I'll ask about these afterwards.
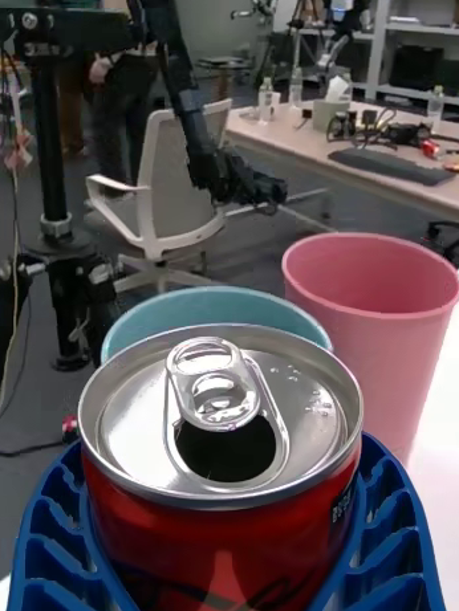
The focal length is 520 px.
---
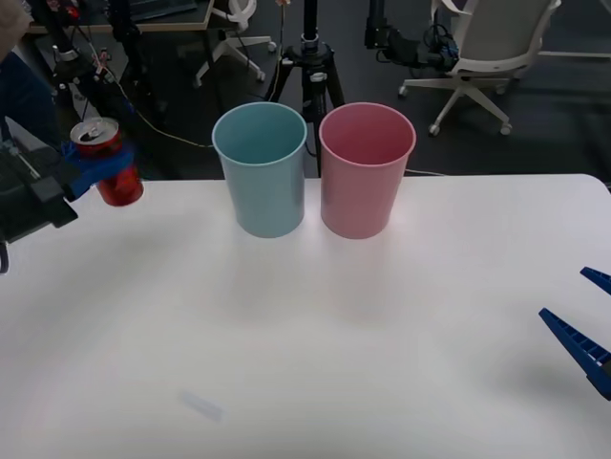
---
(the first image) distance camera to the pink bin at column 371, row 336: 0.4 m
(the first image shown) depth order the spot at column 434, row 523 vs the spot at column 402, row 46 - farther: the spot at column 402, row 46
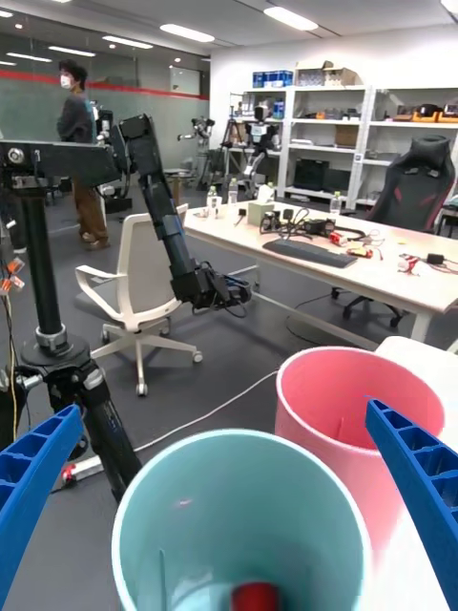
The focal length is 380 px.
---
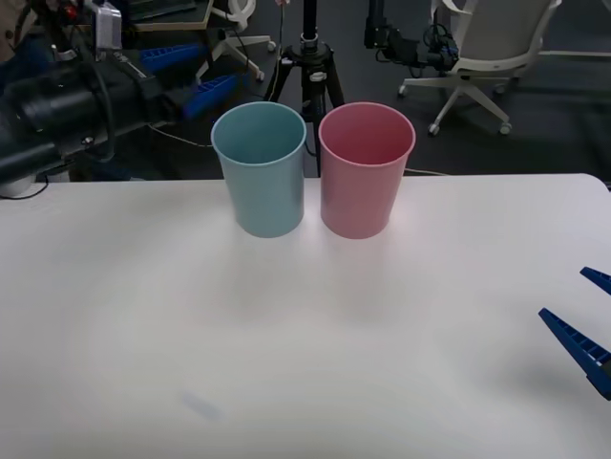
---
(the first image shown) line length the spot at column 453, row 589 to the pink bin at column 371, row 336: 0.2 m
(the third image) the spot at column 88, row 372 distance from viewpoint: 0.6 m
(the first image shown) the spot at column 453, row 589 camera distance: 0.5 m
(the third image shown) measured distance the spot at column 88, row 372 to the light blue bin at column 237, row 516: 0.3 m
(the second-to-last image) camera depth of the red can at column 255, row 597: 0.3 m
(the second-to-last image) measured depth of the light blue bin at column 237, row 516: 0.3 m
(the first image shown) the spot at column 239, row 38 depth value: 7.4 m
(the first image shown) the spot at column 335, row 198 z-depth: 3.7 m
